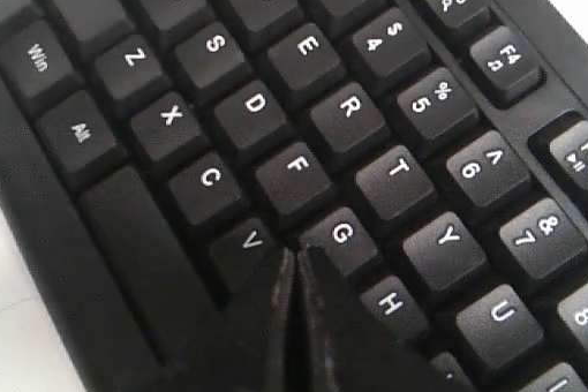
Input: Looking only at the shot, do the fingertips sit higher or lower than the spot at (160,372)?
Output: The fingertips are higher in the shot.
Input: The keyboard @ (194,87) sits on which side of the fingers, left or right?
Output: Relative to the end effector, the keyboard falls on the left.
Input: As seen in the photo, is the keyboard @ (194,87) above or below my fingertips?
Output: The keyboard @ (194,87) appears above the fingertips in the photo.
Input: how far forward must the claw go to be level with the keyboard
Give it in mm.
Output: Along where the gripper points, the separation between its tips and the keyboard is 41 mm.
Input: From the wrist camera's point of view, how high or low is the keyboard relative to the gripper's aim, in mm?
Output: On the wrist cam picture, the keyboard is away from where the fingers aim, vertically, by 40 mm up.
